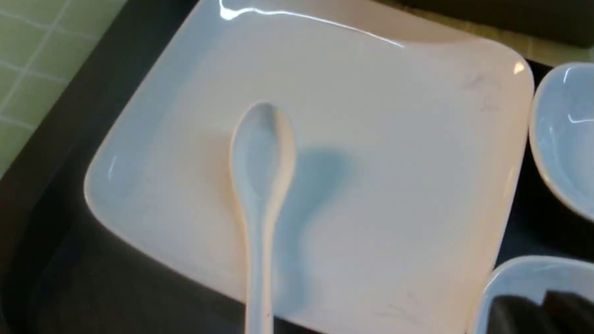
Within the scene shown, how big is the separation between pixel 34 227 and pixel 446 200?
0.247m

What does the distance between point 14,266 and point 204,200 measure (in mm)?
111

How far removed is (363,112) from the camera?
1.359ft

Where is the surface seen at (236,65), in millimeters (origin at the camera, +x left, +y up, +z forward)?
(42, 72, 429)

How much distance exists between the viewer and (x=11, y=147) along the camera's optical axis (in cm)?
39.2

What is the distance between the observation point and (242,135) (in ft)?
1.256

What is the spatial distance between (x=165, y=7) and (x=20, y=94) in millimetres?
113

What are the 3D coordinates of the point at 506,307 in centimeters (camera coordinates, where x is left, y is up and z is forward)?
(-3.6, -2.4, 10.1)

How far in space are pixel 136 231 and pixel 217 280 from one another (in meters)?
0.058

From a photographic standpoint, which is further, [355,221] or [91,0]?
[91,0]

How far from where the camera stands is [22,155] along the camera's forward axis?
1.166 feet

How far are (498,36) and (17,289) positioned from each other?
1.215ft

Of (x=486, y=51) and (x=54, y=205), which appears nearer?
(x=54, y=205)

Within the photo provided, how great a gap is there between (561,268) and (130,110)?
278mm

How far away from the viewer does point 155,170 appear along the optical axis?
38.4 centimetres

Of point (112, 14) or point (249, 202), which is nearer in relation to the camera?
point (249, 202)

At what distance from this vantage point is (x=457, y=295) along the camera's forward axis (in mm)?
350

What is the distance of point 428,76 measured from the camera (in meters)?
0.432

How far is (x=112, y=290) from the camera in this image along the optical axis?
346mm

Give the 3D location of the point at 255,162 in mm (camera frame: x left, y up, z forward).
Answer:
(27, 3, 390)

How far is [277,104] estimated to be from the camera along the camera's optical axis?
1.359ft
